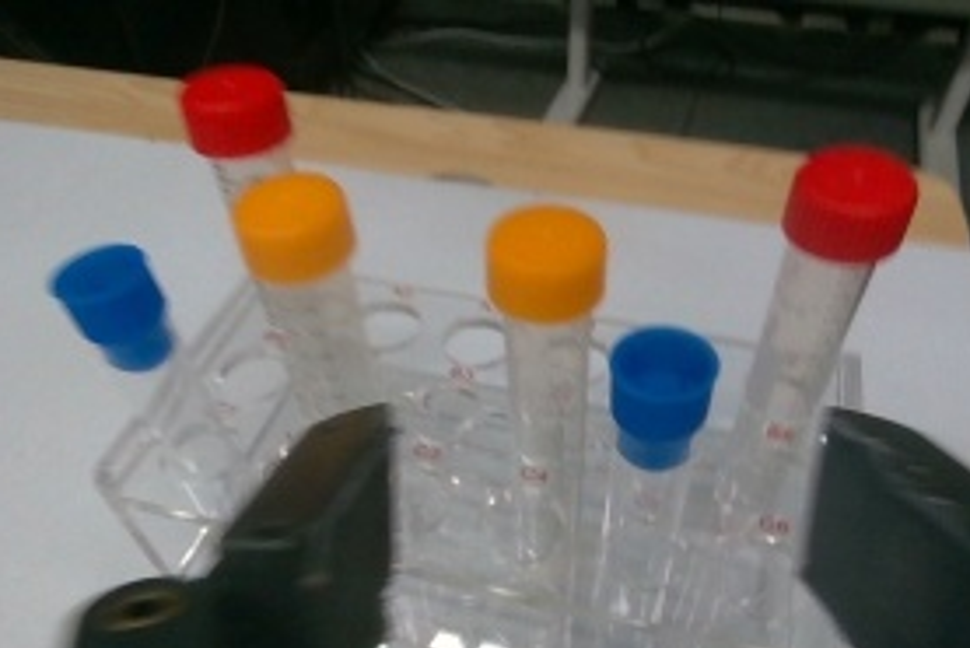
### Which way could the red cap seen at [852, 204] slide in the image and risk hitting the blue cap seen at [103, 285], right or left?
1) left
2) right
1)

### If the arm must grab whichever item is horizontally nearer the left edge of the image, which does it take, the blue cap seen at [103, 285] or the red cap seen at [852, 204]?
1) the blue cap
2) the red cap
1)

